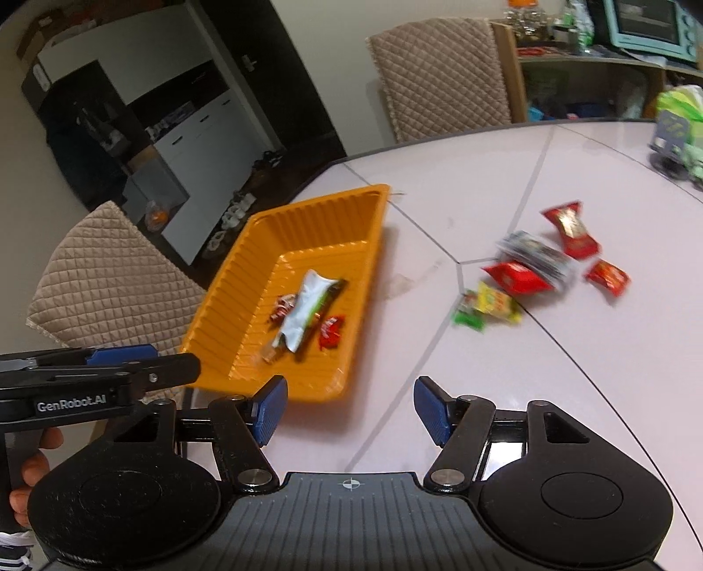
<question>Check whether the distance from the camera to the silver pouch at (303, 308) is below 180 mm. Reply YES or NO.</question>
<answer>NO.</answer>
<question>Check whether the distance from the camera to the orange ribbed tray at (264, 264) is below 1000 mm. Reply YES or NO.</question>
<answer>YES.</answer>
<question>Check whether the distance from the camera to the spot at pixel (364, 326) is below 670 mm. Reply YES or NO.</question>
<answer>YES.</answer>
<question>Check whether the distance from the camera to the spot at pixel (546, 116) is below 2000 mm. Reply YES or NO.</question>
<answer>YES.</answer>
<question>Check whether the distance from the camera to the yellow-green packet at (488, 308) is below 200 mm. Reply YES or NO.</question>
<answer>NO.</answer>
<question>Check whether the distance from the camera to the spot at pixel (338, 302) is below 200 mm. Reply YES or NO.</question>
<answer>NO.</answer>
